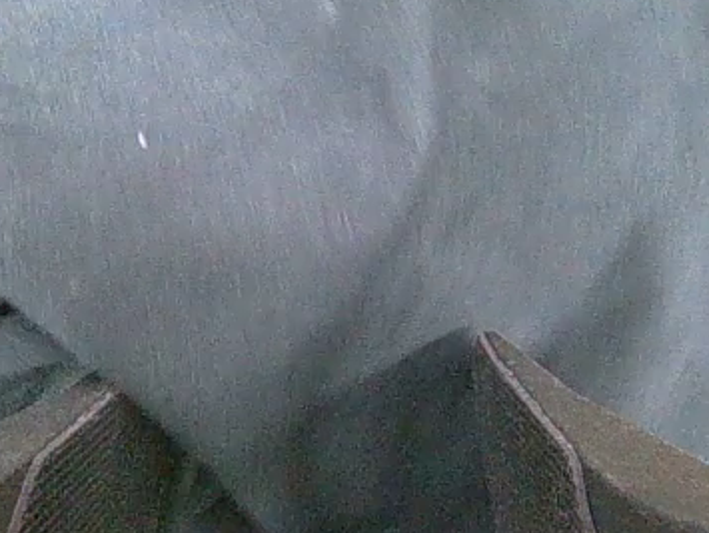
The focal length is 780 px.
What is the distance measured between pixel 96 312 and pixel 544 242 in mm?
86

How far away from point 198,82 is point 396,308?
0.183 feet

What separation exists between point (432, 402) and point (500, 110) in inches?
2.38

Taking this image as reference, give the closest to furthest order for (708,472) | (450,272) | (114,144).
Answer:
(708,472) < (114,144) < (450,272)

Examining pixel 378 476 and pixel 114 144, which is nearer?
pixel 114 144

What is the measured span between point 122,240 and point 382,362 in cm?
5.6

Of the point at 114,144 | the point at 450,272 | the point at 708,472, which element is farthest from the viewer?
the point at 450,272

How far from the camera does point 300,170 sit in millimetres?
139

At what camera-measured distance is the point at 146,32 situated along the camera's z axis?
0.131 metres

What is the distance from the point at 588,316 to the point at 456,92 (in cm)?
5.4

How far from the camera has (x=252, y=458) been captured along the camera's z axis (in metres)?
0.148

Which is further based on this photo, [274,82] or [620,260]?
[620,260]

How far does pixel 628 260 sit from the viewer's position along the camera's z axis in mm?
162

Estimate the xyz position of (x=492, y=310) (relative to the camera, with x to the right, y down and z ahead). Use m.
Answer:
(0.028, 0.009, 0.158)

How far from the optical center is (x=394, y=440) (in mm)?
162

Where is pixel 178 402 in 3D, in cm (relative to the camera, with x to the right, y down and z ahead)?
(-3.0, 2.3, 13.5)

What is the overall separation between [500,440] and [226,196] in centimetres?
6.2

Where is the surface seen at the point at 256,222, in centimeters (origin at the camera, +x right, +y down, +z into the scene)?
(-1.7, -0.8, 13.6)

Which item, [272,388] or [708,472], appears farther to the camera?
[272,388]

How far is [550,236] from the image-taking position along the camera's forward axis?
15.7 cm

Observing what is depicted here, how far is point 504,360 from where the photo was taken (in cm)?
12.6

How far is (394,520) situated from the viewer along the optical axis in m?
0.170

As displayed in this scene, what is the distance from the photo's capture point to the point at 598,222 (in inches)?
6.24
